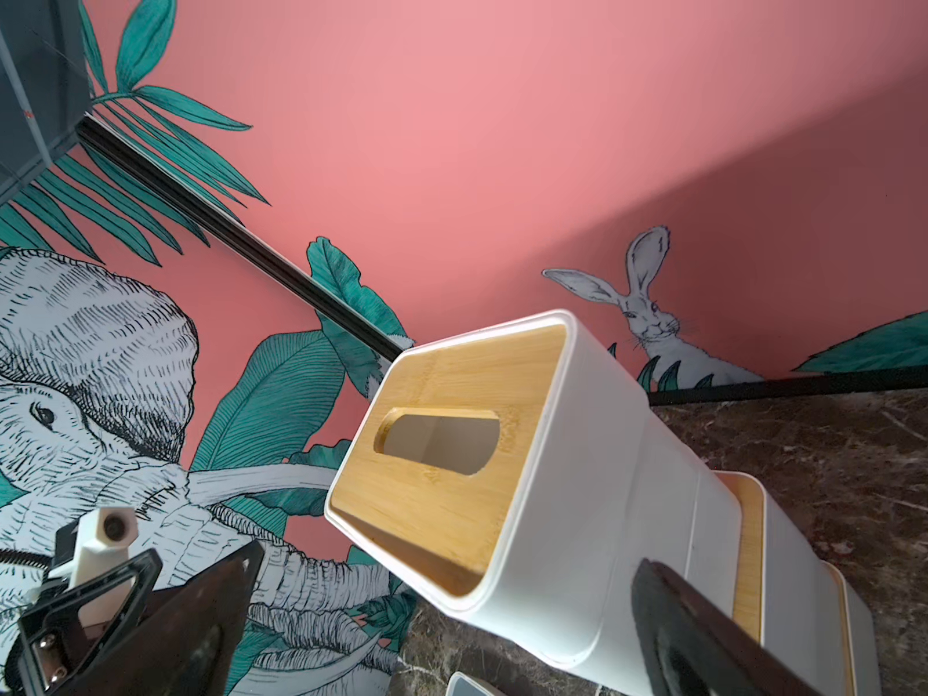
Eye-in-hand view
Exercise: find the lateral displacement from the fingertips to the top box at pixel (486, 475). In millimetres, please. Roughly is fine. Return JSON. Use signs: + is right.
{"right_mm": 20}

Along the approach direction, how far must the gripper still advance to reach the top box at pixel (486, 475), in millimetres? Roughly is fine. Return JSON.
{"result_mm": 61}

